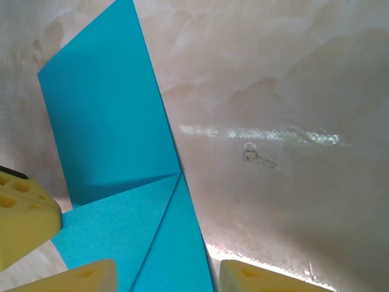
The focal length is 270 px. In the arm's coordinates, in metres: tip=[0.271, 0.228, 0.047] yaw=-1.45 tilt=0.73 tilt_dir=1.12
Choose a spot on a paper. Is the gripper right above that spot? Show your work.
Paper: at (112, 118)
Spot straight below the gripper: (218, 241)
Error right in the image ≈ -0.066 m
Error up in the image ≈ 0.059 m
Image right, in the arm's axes = (cos(yaw), sin(yaw)) = (cos(-1.45), sin(-1.45)) = (0.121, -0.993)
Image up, in the arm's axes = (-sin(yaw), cos(yaw)) = (0.993, 0.121)
Move = error right × image right + error up × image up = -0.066 × (0.121, -0.993) + 0.059 × (0.993, 0.121) = (0.051, 0.073) m
Target = tip + move = (0.271, 0.228) + (0.051, 0.073) = (0.322, 0.301) m
Length of the move = √(0.051² + 0.073²) = 0.089 m
Lined up (within 0.02 m)? 0.089 ≥ 0.02, so no
